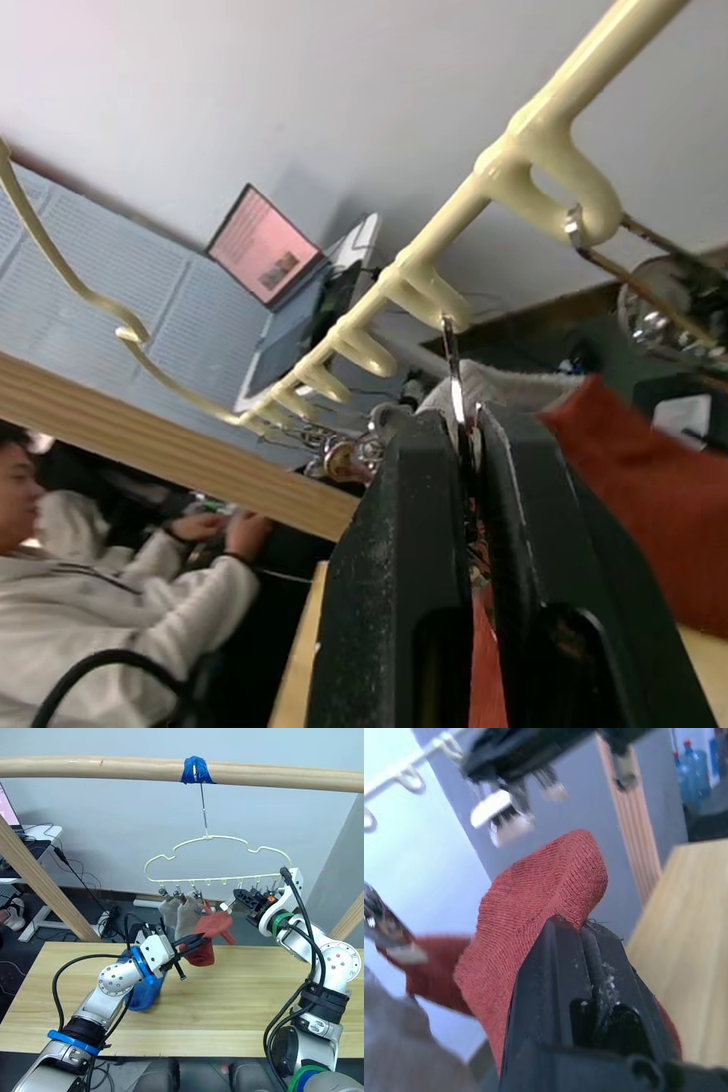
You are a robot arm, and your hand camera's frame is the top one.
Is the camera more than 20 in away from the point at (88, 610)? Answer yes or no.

yes

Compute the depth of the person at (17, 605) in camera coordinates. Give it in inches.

About 34 in.

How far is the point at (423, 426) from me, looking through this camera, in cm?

Roughly 9 cm from the viewpoint.

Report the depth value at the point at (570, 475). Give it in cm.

I'd say 7 cm.

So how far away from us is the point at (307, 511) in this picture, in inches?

Around 22 in.

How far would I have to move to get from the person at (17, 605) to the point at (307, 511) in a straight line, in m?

0.57 m

